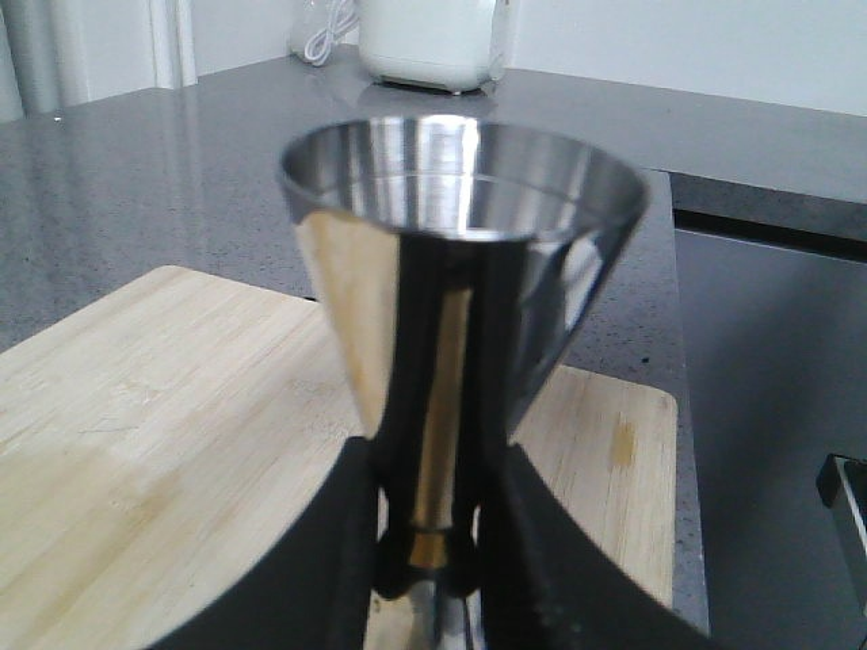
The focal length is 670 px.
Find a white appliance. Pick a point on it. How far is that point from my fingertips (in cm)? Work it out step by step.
Where the fingertips would meet: pixel (432, 487), depth ≈ 11.6 cm
White appliance: pixel (431, 44), depth ≈ 93.6 cm
Ahead = object depth - fingertip depth = 93.6 - 11.6 = 82.0 cm
Right of the fingertips ≈ -0.4 cm
Down from the fingertips ≈ -38.7 cm
Distance = √(ahead² + right² + down²) = √(82.0² + (-0.4)² + (-38.7)²) = 90.7 cm
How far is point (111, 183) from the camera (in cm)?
53.1
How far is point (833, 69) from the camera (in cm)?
113.0
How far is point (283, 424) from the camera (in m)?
0.265
